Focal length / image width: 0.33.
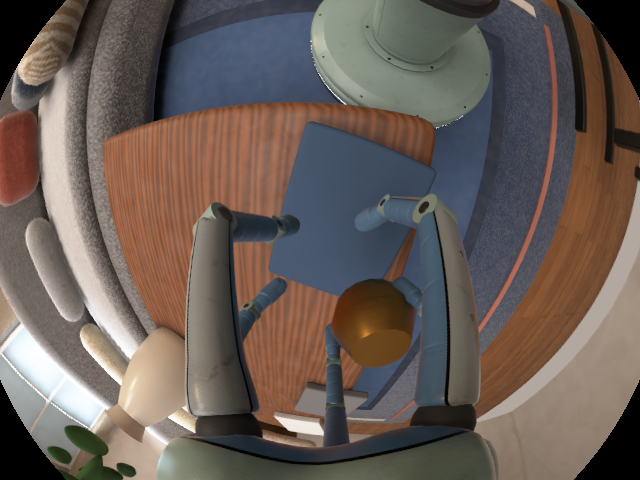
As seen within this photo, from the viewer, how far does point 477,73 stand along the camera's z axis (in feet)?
0.872

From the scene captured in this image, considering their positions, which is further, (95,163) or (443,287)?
(95,163)

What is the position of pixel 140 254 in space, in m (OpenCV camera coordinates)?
(-0.492, 0.040, 0.428)

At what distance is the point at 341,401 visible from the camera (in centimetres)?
12.3

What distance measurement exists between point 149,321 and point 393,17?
4.196 ft

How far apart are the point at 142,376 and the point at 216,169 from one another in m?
0.658

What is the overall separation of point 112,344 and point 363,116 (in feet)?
6.662

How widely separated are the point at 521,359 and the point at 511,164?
1755 millimetres

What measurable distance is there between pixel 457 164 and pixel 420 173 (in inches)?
20.23

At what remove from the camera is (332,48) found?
30.8 cm

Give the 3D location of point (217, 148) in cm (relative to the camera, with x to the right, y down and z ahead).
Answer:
(-16.1, -14.4, 28.3)

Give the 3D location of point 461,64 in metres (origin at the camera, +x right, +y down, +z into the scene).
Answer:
(0.307, -0.381, 0.267)

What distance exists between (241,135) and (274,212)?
0.426 ft

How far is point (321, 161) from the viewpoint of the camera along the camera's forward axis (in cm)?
24.8

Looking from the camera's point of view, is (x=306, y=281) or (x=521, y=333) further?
(x=521, y=333)

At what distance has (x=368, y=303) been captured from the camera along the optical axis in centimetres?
15.4

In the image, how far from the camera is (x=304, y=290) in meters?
0.374

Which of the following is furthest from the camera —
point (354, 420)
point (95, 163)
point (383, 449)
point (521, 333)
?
point (354, 420)

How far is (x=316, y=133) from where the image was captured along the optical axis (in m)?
0.233

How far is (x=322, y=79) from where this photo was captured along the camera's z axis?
39.6 cm

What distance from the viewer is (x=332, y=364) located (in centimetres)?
15.9

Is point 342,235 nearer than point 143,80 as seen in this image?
Yes

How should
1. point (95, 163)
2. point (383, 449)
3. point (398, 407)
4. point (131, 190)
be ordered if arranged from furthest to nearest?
1. point (398, 407)
2. point (95, 163)
3. point (131, 190)
4. point (383, 449)
